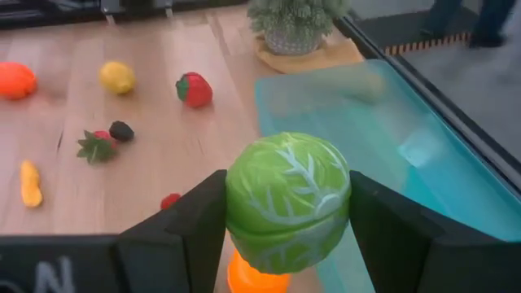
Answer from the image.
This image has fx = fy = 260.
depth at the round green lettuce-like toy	85 millimeters
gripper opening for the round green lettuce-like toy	42 millimeters
